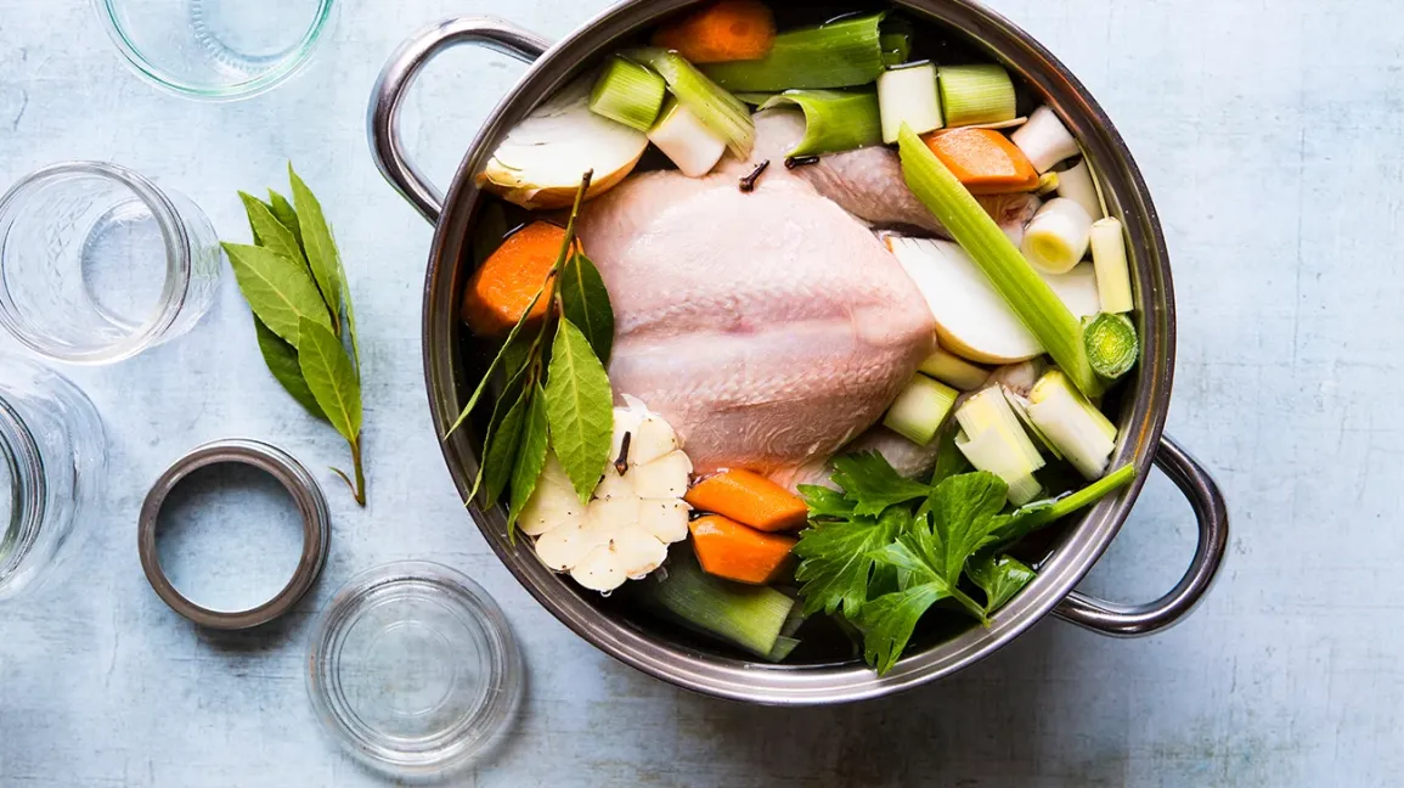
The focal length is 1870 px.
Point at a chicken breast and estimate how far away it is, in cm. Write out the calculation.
Pixel: (754, 316)
Edge pixels: (586, 209), (889, 400)
Size in the image = sqrt((889 - 586)^2 + (400 - 209)^2) = 358 px
Real size: about 12.6 cm
Distance from the camera = focal length * real size / size in the image = 1870 * 12.6 / 358 = 65.8 cm
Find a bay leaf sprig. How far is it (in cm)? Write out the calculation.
Pixel: (550, 387)
Edge pixels: (513, 535), (588, 173)
Size in the image = sqrt((588 - 513)^2 + (535 - 173)^2) = 370 px
Real size: about 12.8 cm
Distance from the camera = focal length * real size / size in the image = 1870 * 12.8 / 370 = 64.7 cm
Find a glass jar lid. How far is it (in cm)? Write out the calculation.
Pixel: (415, 670)
Edge pixels: (342, 589), (488, 749)
Size in the image = sqrt((488 - 342)^2 + (749 - 589)^2) = 217 px
Real size: about 8.7 cm
Distance from the camera = focal length * real size / size in the image = 1870 * 8.7 / 217 = 75.0 cm
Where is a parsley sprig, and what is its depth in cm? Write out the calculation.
Pixel: (918, 545)
Edge pixels: (795, 573), (1132, 478)
Size in the image = sqrt((1132 - 795)^2 + (573 - 478)^2) = 350 px
Real size: about 12.1 cm
Distance from the camera = focal length * real size / size in the image = 1870 * 12.1 / 350 = 64.6 cm
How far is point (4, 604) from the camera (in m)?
0.745
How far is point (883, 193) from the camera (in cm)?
67.2
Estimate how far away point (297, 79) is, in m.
0.729
